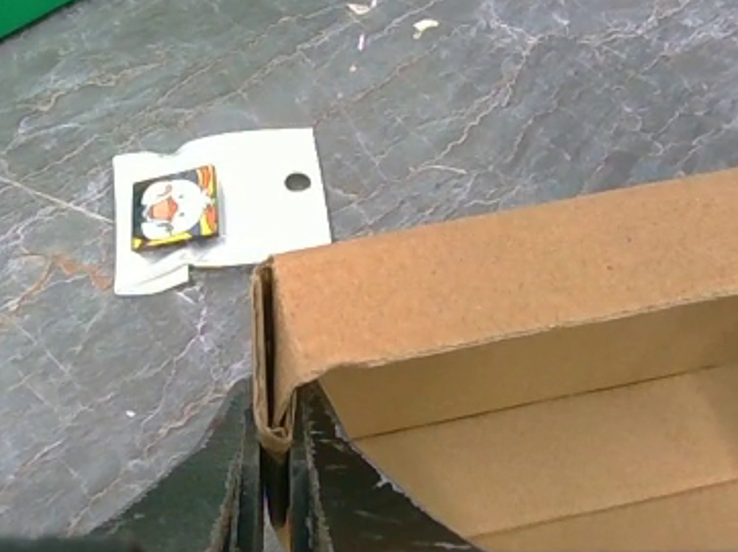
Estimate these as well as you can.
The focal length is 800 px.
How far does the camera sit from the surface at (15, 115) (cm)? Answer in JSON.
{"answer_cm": 26.9}
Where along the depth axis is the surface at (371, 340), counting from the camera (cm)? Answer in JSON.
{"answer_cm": 10.6}
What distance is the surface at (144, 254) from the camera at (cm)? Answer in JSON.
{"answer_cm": 22.9}
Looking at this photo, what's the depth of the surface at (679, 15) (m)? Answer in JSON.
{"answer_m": 0.281}
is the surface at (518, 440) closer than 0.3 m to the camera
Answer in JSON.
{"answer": true}
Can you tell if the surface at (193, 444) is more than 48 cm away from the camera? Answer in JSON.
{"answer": false}
